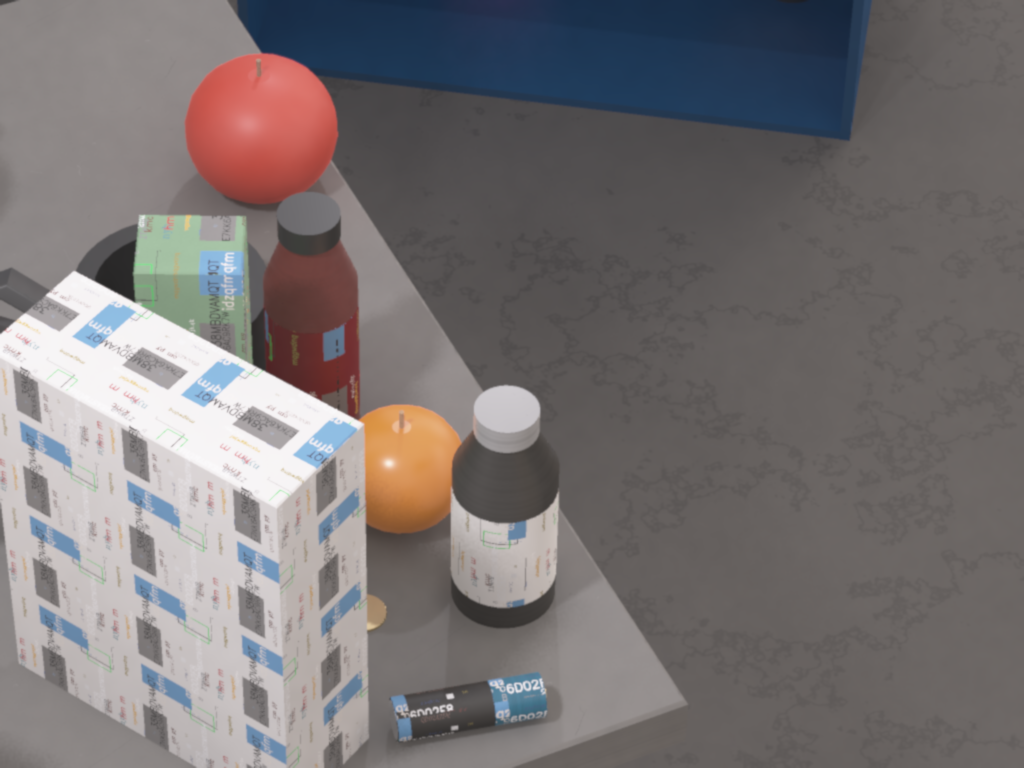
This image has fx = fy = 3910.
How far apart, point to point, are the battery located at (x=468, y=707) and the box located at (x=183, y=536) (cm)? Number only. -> 19
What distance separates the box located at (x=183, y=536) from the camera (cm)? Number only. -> 167
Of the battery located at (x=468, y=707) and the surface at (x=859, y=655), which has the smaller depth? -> battery located at (x=468, y=707)
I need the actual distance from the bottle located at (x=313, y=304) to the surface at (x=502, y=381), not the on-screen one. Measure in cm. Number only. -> 125
